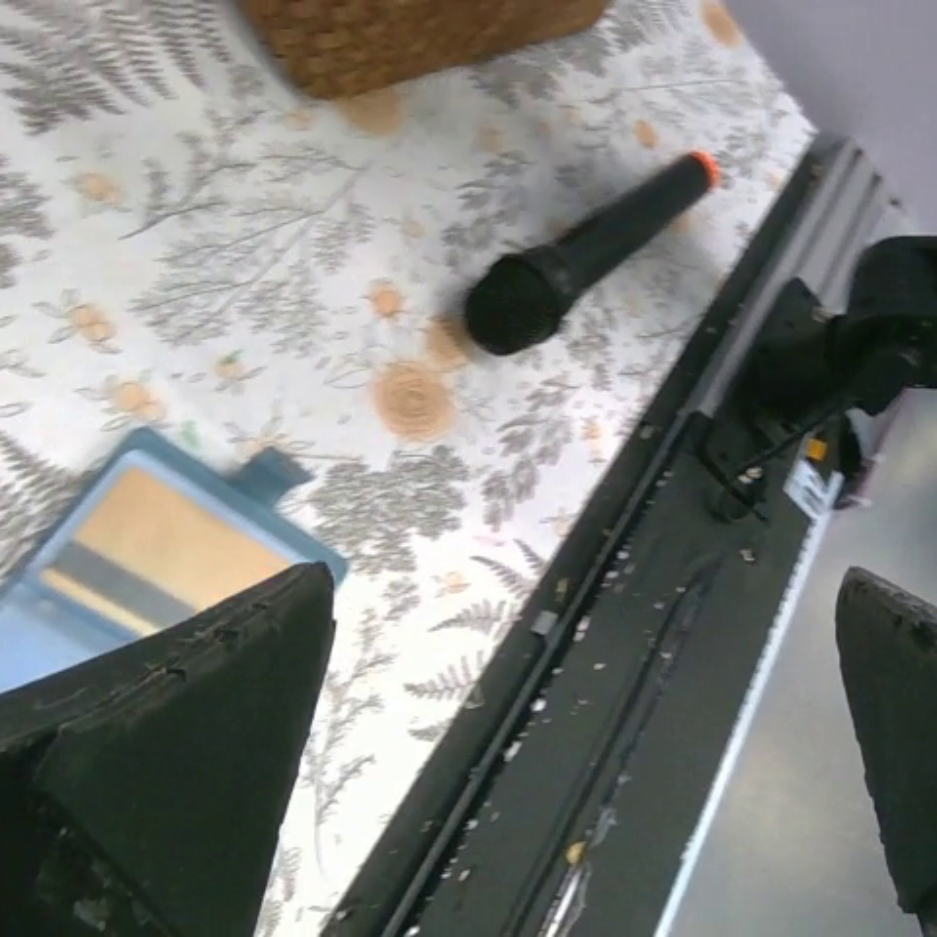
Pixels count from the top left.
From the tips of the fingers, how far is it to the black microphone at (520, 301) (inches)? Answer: 11.6in.
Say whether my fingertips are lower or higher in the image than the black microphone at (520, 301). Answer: Lower.
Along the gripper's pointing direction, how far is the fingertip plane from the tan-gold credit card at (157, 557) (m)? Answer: 0.101m.
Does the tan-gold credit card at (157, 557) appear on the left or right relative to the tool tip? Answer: Left.
